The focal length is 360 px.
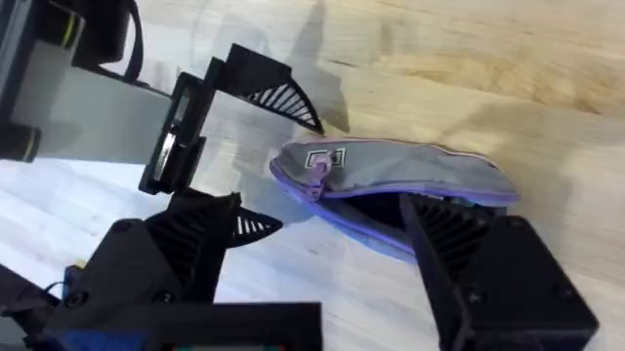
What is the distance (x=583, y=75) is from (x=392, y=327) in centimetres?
30.0

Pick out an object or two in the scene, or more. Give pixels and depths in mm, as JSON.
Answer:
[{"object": "pouch", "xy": [391, 175], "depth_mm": 286}]

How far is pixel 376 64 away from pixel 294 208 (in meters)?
0.182

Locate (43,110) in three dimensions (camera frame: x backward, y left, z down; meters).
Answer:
(-0.194, 0.149, -0.033)

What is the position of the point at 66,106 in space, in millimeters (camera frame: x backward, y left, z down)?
(-206, 144, -37)

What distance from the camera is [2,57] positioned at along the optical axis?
0.559ft

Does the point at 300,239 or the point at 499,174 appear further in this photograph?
the point at 300,239

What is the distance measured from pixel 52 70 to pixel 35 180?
0.504 meters

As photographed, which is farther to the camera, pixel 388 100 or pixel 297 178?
pixel 388 100

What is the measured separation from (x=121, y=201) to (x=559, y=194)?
1.751 ft

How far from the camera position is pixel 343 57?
37.7cm

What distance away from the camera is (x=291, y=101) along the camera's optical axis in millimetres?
327

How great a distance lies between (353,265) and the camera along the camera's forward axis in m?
0.394

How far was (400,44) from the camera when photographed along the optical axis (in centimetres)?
35.5

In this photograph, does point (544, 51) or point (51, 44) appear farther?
point (544, 51)

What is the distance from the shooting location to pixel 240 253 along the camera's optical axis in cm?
44.6

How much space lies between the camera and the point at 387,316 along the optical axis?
38.4cm

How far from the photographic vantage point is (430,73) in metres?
0.347
